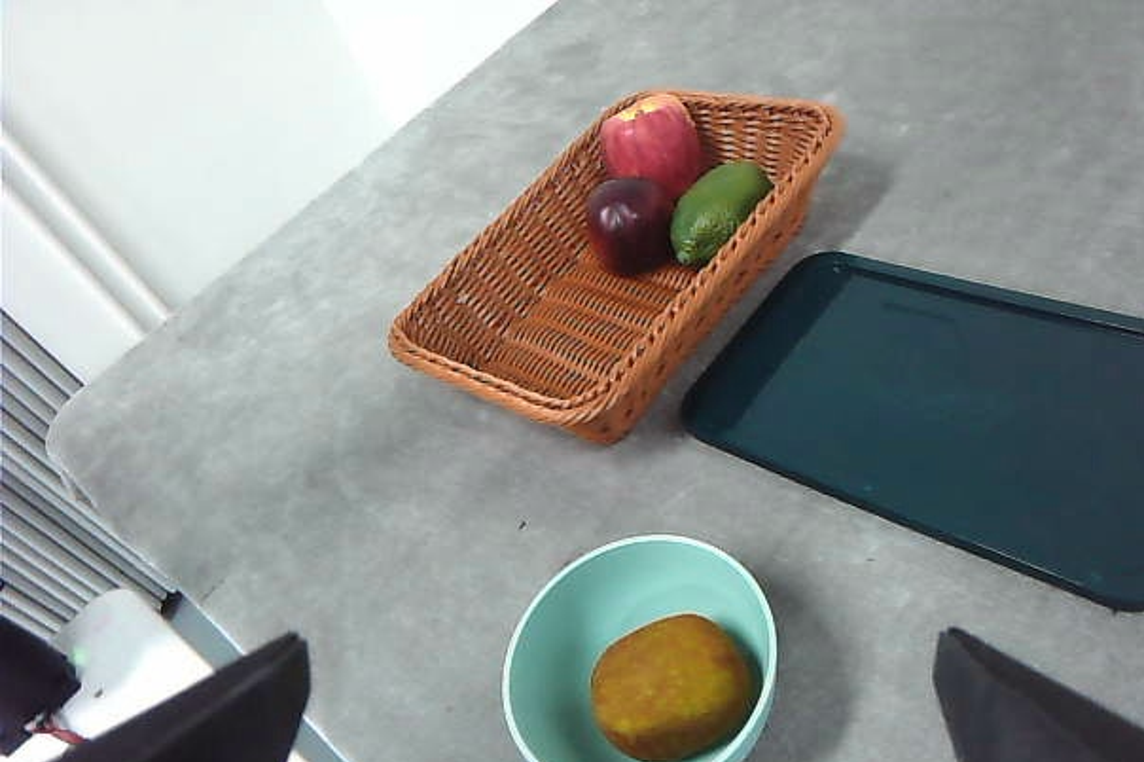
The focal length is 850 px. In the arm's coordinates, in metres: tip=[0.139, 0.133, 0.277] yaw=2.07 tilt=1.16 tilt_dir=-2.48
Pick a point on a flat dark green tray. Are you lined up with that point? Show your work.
Flat dark green tray: pixel (966, 419)
Where the gripper would land, going straight down: below the picture
Offset right in the picture ≈ 0.100 m
Offset up in the picture ≈ 0.256 m
Picture right, in the arm's axes = (cos(yaw), sin(yaw)) = (cos(2.07), sin(2.07)) = (-0.479, 0.878)
Picture up, in the arm's axes = (-sin(yaw), cos(yaw)) = (-0.878, -0.479)
Move = offset right · picture right + offset up · picture up = 0.100 · (-0.479, 0.878) + 0.256 · (-0.878, -0.479) = (-0.273, -0.035) m
New position = tip + move = (0.139, 0.133) + (-0.273, -0.035) = (-0.134, 0.098) m
Length of the move = √((-0.273)² + (-0.035)²) = 0.275 m
Lined up (within 0.02 m)? 0.275 ≥ 0.02, so no
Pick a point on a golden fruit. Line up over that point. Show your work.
Golden fruit: pixel (673, 689)
Where the gripper would land, going straight down: below the picture
Offset right in the picture ≈ -0.053 m
Offset up in the picture ≈ 0.111 m
Picture right, in the arm's axes = (cos(yaw), sin(yaw)) = (cos(2.07), sin(2.07)) = (-0.479, 0.878)
Picture up, in the arm's axes = (-sin(yaw), cos(yaw)) = (-0.878, -0.479)
Move = offset right · picture right + offset up · picture up = -0.053 · (-0.479, 0.878) + 0.111 · (-0.878, -0.479) = (-0.072, -0.100) m
New position = tip + move = (0.139, 0.133) + (-0.072, -0.100) = (0.067, 0.033) m
Length of the move = √((-0.072)² + (-0.100)²) = 0.123 m
Lined up to begin with (within 0.02 m)? 0.123 ≥ 0.02, so no
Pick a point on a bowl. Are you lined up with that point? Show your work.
Bowl: pixel (552, 728)
Where the gripper would land, going straight down: below the picture
Offset right in the picture ≈ -0.115 m
Offset up in the picture ≈ 0.109 m
Picture right, in the arm's axes = (cos(yaw), sin(yaw)) = (cos(2.07), sin(2.07)) = (-0.479, 0.878)
Picture up, in the arm's axes = (-sin(yaw), cos(yaw)) = (-0.878, -0.479)
Move = offset right · picture right + offset up · picture up = -0.115 · (-0.479, 0.878) + 0.109 · (-0.878, -0.479) = (-0.041, -0.153) m
New position = tip + move = (0.139, 0.133) + (-0.041, -0.153) = (0.098, -0.020) m
Length of the move = √((-0.041)² + (-0.153)²) = 0.158 m
Lined up (within 0.02 m)? 0.158 ≥ 0.02, so no
